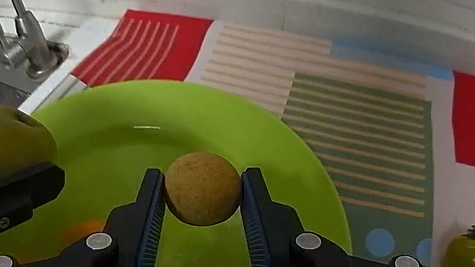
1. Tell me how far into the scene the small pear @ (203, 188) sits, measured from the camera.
From the lens, the small pear @ (203, 188) is about 10.5cm away.
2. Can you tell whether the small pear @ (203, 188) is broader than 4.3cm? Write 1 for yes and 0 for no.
0
